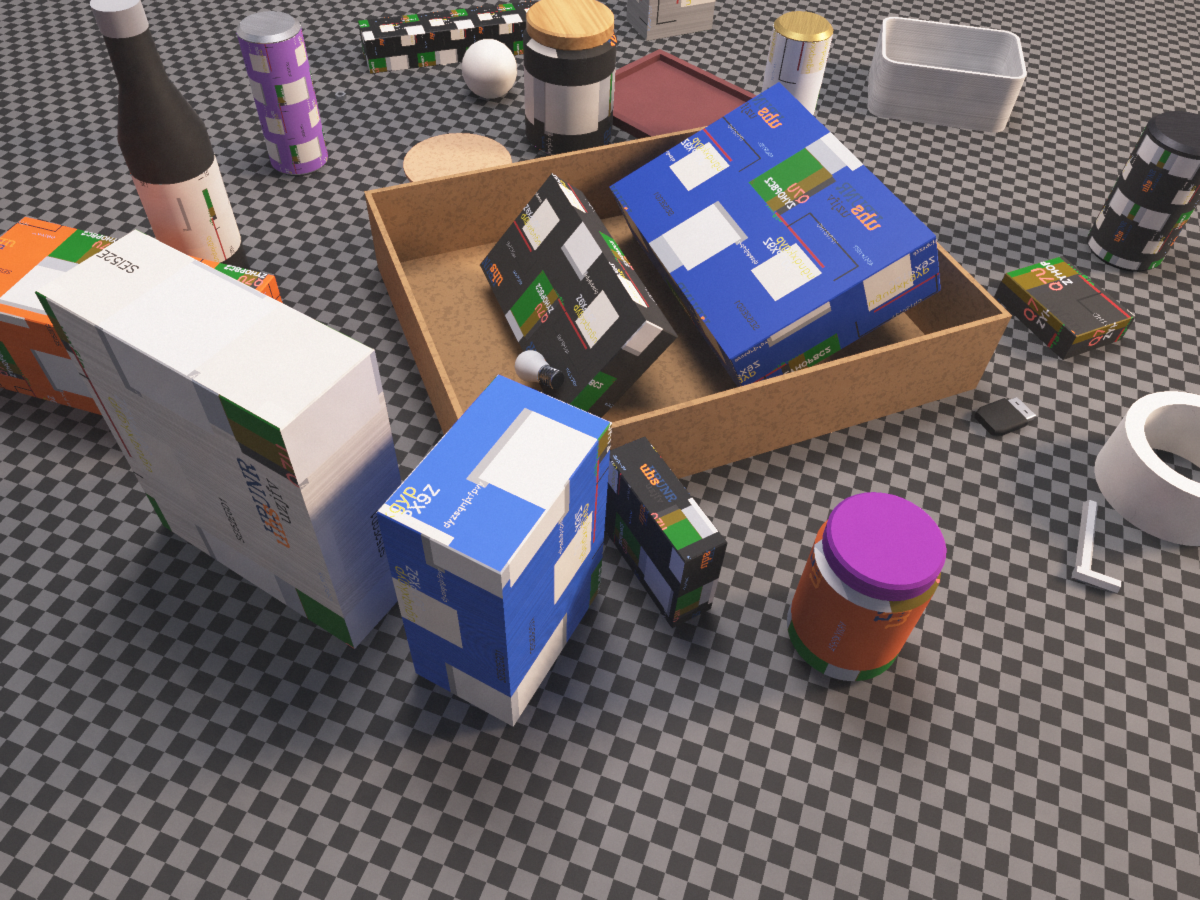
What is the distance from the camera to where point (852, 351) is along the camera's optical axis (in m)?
0.740

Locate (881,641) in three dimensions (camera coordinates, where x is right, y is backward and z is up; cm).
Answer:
(15.6, -51.4, -10.6)

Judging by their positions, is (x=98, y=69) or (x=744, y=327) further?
(x=98, y=69)

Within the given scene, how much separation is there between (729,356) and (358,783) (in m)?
0.364

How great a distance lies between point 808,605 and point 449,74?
74.4 cm

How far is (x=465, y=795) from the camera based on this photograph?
504mm

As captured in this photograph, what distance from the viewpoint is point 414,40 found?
987mm

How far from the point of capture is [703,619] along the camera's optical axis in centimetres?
58.0

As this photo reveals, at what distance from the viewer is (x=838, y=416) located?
674 millimetres

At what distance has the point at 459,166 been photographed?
88.5 cm

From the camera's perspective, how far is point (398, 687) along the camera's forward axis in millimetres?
543

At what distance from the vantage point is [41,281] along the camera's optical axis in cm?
63.1

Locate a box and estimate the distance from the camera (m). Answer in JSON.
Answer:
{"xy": [662, 532], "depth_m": 0.531}

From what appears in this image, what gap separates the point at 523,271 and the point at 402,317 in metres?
0.101

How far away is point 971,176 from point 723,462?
470 millimetres

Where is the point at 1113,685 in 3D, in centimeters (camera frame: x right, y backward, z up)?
(31.2, -56.1, -14.3)

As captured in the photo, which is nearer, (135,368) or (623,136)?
(135,368)

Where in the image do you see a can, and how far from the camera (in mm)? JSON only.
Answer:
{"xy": [1151, 195], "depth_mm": 770}

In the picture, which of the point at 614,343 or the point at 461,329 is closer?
the point at 614,343
